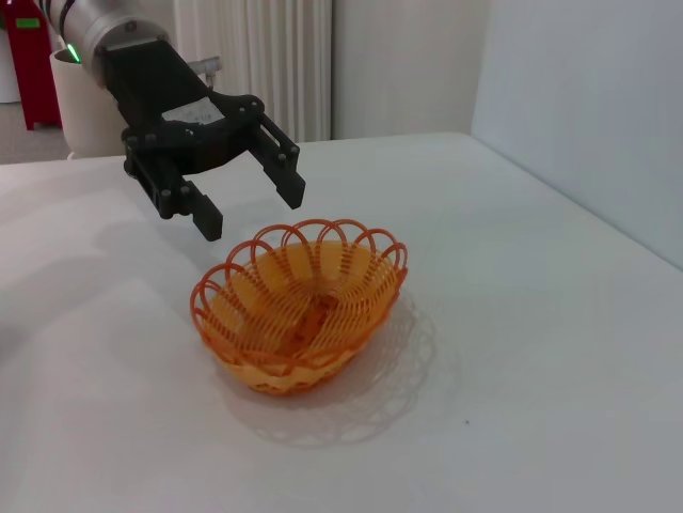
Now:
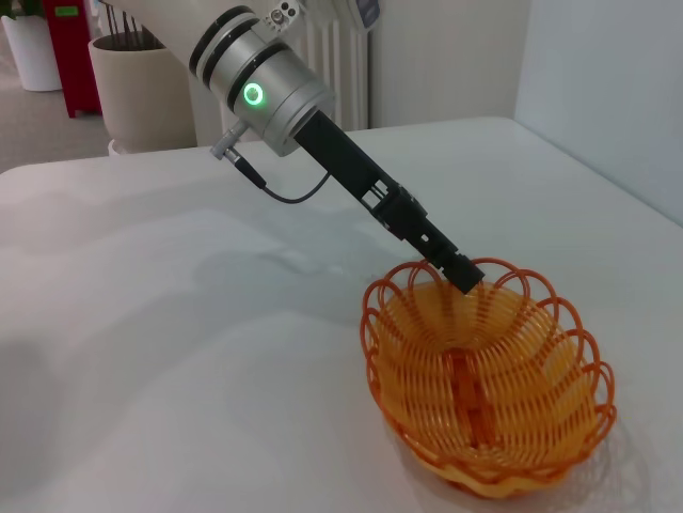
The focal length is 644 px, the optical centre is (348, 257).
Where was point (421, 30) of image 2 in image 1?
[382, 50]
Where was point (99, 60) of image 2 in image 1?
[61, 72]
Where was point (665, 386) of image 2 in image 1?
[605, 373]
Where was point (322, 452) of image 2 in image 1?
[282, 433]
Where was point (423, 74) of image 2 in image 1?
[384, 92]
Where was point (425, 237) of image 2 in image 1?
moved
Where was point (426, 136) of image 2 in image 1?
[386, 147]
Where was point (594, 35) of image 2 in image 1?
[544, 54]
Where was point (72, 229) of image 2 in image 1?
[33, 227]
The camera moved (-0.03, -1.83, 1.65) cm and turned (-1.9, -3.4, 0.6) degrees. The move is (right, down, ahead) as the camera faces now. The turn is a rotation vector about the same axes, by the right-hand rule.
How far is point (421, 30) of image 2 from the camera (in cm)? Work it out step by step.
In image 1: (382, 50)
Lens distortion: small
Corrected for the turn = (382, 50) rotated by (1.9, 3.4, -0.6) degrees = (419, 25)
Parallax in y = 25 - 30 = -5 px, too small to triangulate
Estimated depth ~ 127.6 cm
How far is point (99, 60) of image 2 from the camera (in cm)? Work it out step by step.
In image 1: (61, 72)
Lens distortion: small
Corrected for the turn = (61, 72) rotated by (1.9, 3.4, -0.6) degrees = (101, 56)
Parallax in y = 56 - 60 = -4 px, too small to triangulate
Estimated depth ~ 205.3 cm
